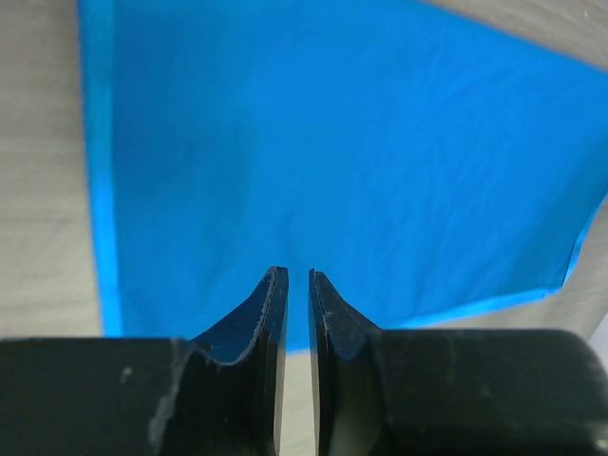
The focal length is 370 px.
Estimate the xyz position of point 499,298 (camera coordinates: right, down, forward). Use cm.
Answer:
(21.0, 7.4, 40.0)

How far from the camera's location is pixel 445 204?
285 millimetres

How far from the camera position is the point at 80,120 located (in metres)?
0.153

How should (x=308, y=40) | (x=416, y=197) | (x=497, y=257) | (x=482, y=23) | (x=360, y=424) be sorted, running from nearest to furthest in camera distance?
(x=360, y=424)
(x=308, y=40)
(x=482, y=23)
(x=416, y=197)
(x=497, y=257)

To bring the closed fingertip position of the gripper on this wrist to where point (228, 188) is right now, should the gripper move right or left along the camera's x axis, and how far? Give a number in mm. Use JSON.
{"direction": "left", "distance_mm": 37}

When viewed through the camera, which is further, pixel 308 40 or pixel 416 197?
pixel 416 197

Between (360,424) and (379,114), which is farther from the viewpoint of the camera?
(379,114)

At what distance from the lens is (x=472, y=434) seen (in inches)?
1.13

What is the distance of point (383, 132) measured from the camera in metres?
0.227

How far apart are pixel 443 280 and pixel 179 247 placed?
9.40 inches

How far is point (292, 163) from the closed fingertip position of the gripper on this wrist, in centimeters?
8.1

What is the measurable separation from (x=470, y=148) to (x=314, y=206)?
0.425 feet

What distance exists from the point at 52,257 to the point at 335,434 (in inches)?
6.58

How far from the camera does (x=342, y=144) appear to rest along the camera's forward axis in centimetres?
21.8

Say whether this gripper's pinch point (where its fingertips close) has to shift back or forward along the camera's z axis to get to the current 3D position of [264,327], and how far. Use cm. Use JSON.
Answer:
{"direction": "back", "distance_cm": 6.4}

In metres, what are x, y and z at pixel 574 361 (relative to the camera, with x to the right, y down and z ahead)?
(0.024, 0.012, 0.033)

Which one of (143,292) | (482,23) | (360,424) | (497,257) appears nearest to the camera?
(360,424)

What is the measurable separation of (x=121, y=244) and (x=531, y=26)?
287 mm

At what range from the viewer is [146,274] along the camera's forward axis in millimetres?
198

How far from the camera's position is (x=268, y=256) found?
9.04 inches

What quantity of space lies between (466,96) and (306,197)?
0.128 meters

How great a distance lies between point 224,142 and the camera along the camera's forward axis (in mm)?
185

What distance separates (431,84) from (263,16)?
11.3 centimetres

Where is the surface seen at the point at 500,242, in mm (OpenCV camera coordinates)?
(184, 12, 349)

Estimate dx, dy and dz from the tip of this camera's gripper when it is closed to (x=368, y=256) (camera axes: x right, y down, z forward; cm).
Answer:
(4.9, 0.1, 12.3)

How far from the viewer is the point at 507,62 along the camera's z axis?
0.248 m

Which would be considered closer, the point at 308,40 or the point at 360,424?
the point at 360,424
